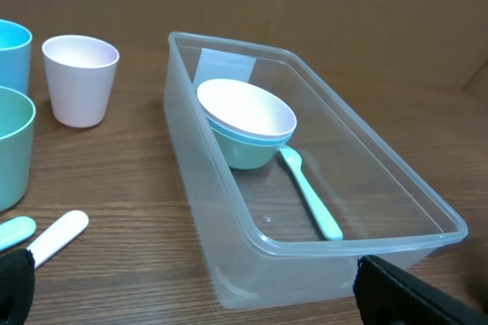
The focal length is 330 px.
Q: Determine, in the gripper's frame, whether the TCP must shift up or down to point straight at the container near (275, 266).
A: down
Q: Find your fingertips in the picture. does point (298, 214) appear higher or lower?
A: higher
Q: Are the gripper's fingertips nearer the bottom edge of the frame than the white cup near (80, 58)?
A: yep
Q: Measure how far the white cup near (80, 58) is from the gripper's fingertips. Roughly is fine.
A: about 34 cm
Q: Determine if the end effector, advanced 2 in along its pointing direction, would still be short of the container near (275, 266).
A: yep
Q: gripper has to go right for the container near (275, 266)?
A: yep
